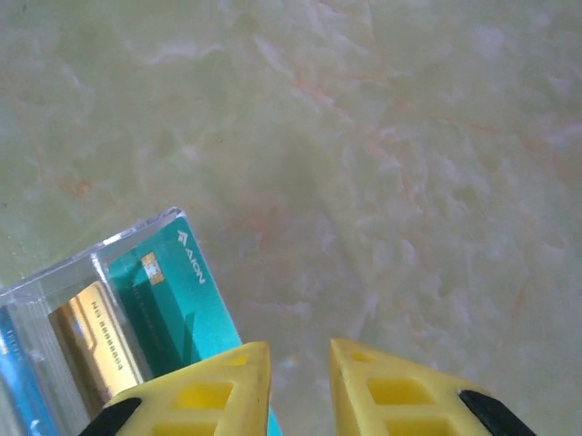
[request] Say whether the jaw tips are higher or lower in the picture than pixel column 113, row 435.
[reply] In the picture, the jaw tips appear higher than pixel column 113, row 435.
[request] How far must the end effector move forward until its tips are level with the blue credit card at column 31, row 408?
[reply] Around 2 cm to go.
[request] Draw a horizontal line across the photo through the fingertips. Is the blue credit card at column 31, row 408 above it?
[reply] No.
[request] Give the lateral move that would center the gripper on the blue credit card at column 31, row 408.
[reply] Close to 10 cm left.
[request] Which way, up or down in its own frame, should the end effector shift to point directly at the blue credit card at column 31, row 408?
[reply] It's down.
